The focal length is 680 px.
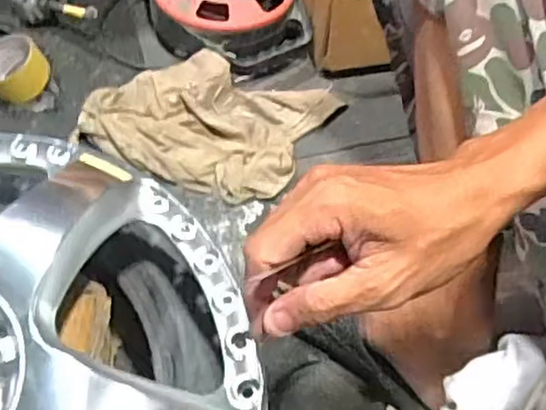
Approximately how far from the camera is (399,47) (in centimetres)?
68.9

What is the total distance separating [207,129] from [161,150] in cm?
6.3

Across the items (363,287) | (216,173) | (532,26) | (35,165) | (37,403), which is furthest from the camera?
(216,173)

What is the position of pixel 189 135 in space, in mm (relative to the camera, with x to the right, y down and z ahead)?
(-105, -86, 841)

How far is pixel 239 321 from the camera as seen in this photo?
1.598 ft

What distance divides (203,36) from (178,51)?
68mm

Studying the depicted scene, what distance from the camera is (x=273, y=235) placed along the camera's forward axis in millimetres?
356

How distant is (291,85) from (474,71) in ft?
1.474

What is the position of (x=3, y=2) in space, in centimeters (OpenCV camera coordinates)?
(-44.4, -33.3, 106.2)

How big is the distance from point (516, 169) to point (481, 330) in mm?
332

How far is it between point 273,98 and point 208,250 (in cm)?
41.7

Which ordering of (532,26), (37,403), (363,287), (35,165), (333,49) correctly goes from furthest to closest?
(333,49)
(35,165)
(532,26)
(37,403)
(363,287)

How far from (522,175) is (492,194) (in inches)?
0.75

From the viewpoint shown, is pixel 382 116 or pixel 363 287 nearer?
pixel 363 287

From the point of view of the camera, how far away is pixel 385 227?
352 millimetres

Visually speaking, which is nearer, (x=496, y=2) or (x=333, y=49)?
(x=496, y=2)

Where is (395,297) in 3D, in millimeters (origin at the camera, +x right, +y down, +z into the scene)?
(60, 45, 354)

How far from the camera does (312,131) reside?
88.9 centimetres

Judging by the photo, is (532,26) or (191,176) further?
(191,176)

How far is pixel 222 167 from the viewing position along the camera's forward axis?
81.5 centimetres

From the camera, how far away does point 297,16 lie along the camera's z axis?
931 millimetres

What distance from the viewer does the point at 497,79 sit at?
1.679 ft

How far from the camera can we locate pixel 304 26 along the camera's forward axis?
0.923 metres
